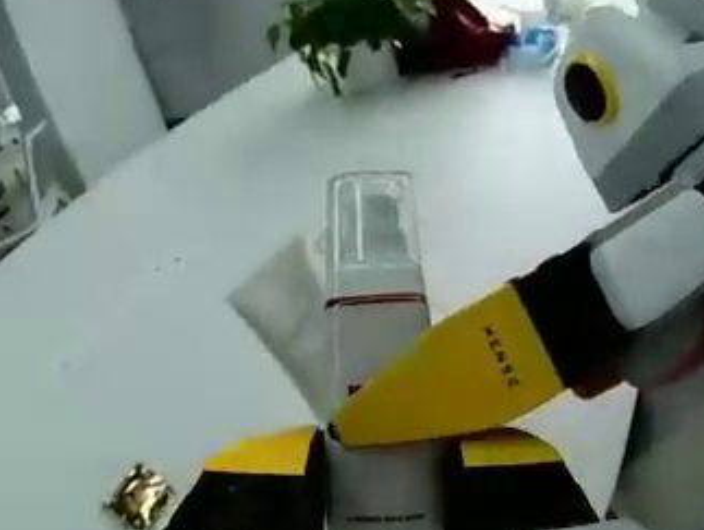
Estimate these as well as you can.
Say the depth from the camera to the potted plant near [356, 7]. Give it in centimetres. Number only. 81.3
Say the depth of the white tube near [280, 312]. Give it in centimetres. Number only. 25.5
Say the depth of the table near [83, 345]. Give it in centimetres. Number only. 54.2
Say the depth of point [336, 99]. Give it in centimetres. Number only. 100.9
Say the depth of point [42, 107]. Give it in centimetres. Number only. 218.2
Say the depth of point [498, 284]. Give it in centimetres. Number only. 44.1
